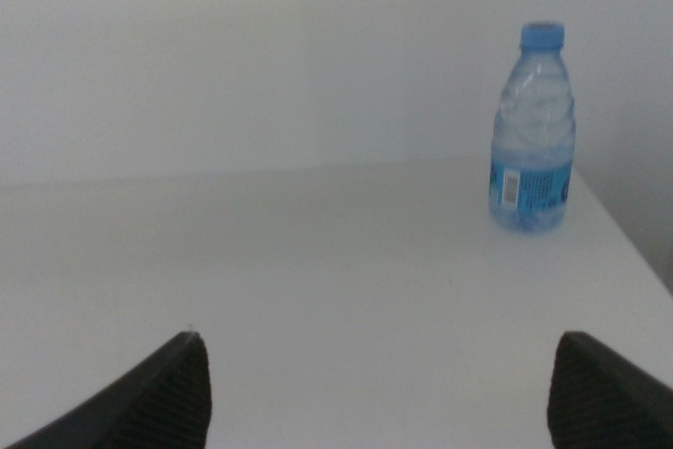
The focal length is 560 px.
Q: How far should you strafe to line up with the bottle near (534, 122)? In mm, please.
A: right: 134 mm
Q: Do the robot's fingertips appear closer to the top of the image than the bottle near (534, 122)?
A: no
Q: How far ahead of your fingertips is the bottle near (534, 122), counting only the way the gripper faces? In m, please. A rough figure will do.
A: approx. 0.34 m
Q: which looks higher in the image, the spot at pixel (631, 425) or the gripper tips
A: the gripper tips
